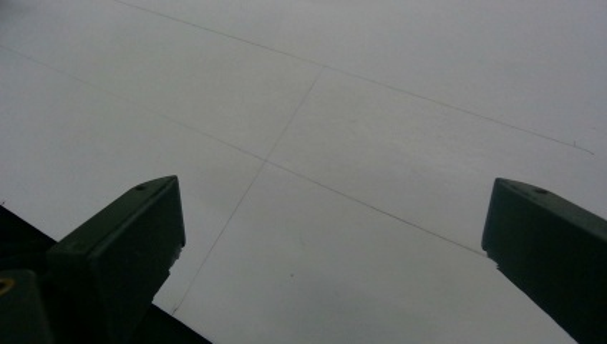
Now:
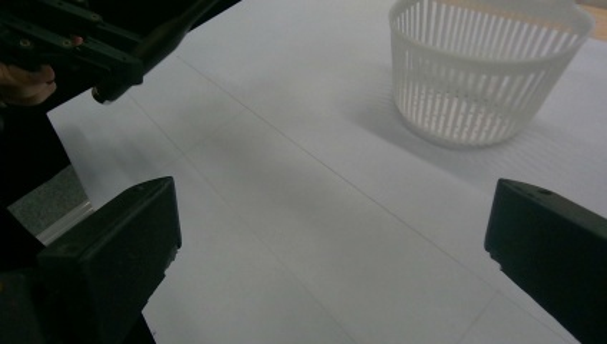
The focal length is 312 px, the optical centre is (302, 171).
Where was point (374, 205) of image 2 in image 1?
[215, 35]
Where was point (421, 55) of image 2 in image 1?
out of view
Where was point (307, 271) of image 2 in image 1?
[160, 102]
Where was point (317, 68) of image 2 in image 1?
out of view
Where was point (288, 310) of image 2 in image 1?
[147, 136]
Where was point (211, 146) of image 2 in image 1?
[26, 27]
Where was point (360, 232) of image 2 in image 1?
[205, 59]
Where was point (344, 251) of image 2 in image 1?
[193, 77]
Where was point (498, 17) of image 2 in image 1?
out of view
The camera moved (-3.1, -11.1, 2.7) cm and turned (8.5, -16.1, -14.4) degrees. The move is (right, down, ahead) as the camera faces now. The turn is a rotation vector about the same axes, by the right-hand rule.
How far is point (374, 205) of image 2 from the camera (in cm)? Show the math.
Match in image 1: (215, 35)
Lens distortion: small
Without the rotation = (215, 35) rotated by (-8.5, 16.1, 14.4) degrees = (334, 84)
Shift in y = 84 - 205 = -121 px
Pixels from centre = 84 - 171 = -87 px
Depth = (focal length * move down - pixels from centre * move ahead) / shift = (312 * (-11.1) - (-87) * 2.7) / (-121) = (-3463.2 - (-234.9)) / (-121) = -3228.3 / (-121) = 26.7 cm
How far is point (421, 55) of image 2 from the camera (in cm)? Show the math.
Match in image 1: out of view, so can't triangulate
Estimated depth: about 23.5 cm
